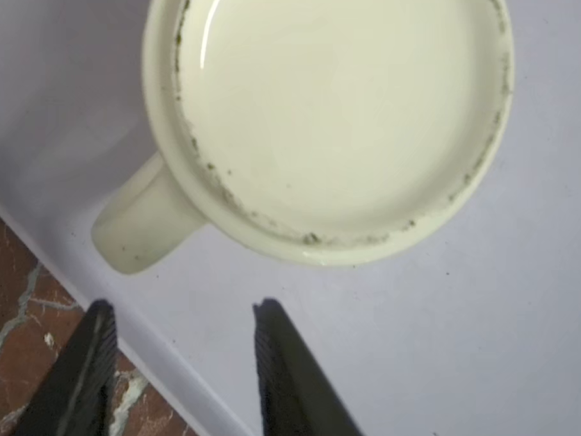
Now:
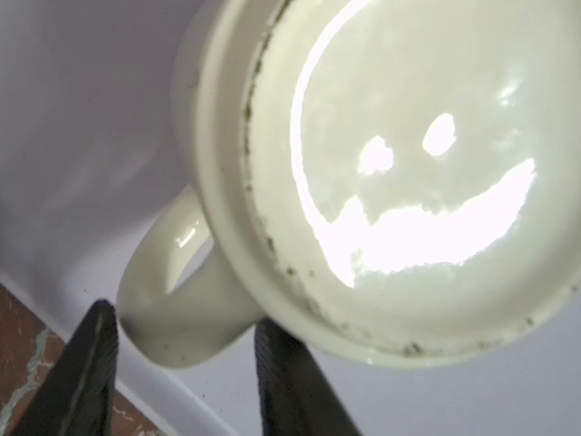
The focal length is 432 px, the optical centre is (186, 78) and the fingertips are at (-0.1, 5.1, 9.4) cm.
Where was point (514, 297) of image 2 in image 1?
[400, 204]
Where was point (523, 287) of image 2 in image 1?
[408, 196]
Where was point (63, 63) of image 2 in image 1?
[63, 35]
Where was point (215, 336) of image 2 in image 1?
[166, 233]
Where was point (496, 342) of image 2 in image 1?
[383, 238]
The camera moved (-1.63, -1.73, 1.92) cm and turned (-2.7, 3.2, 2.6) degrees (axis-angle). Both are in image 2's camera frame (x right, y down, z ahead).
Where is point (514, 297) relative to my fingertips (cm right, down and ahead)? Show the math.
Same point in image 1: (400, 204)
Lens distortion: small
With the camera's turn undone = (400, 204) rotated by (2.7, -3.2, -2.6) degrees = (373, 170)
Parallax in x = 373 - 514 = -141 px
Pixels from centre = 373 - 186 = 187 px
Depth = (focal length · move right - pixels from centre · move ahead) / parallax = (432 · (-1.63) - 187 · 1.92) / (-141) = (-704.16 - 359.04) / (-141) = -1063.2 / (-141) = 7.5 cm
Right of the camera ≈ 5.7 cm
Down from the camera ≈ 3.6 cm
From the fingertips = (right, down, depth) - fingertips = (5.7, 3.6, 7.5) - (-0.1, 5.1, 9.4) = (5.8, -1.5, -1.9) cm
Between the fingers? no
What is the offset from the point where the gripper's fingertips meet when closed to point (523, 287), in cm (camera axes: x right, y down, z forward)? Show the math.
Same point in image 1: (408, 196)
Lens distortion: small
With the camera's turn undone = (408, 196) rotated by (2.7, -3.2, -2.6) degrees = (381, 162)
Parallax in x = 381 - 523 = -142 px
Pixels from centre = 381 - 186 = 195 px
Depth = (focal length · move right - pixels from centre · move ahead) / parallax = (432 · (-1.63) - 195 · 1.92) / (-142) = (-704.16 - 374.4) / (-142) = -1078.56 / (-142) = 7.6 cm
Right of the camera ≈ 6.0 cm
Down from the camera ≈ 3.5 cm
From the fingertips = (right, down, depth) - fingertips = (6.0, 3.5, 7.6) - (-0.1, 5.1, 9.4) = (6.1, -1.6, -1.8) cm
Between the fingers? no
